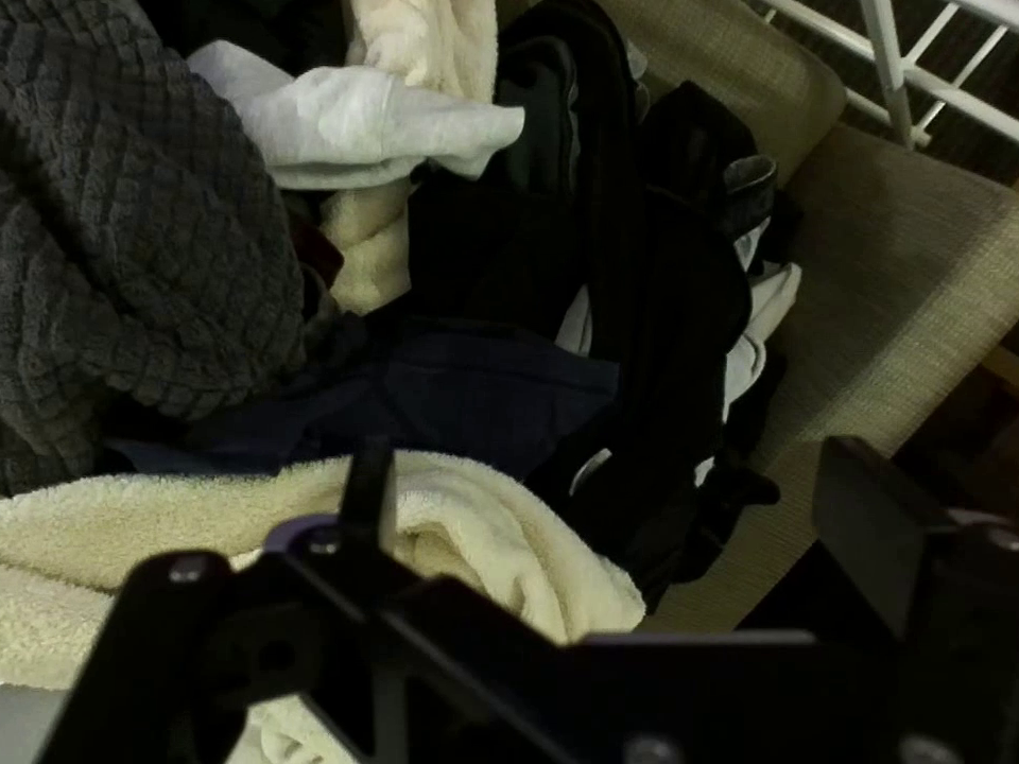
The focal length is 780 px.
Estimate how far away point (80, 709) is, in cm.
8.3
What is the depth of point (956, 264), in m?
0.645
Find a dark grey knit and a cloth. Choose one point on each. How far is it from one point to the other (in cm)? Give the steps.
Dark grey knit: at (66, 274), depth ≈ 33.5 cm
Cloth: at (344, 128), depth ≈ 43.8 cm
Difference in the image plane ≈ 14.2 cm
Depth difference = 43.8 - 33.5 = 10.3 cm
Distance = √(difference in the image plane² + depth difference²) = √(14.2² + 10.3²) = 17.5 cm
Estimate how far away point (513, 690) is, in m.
0.079
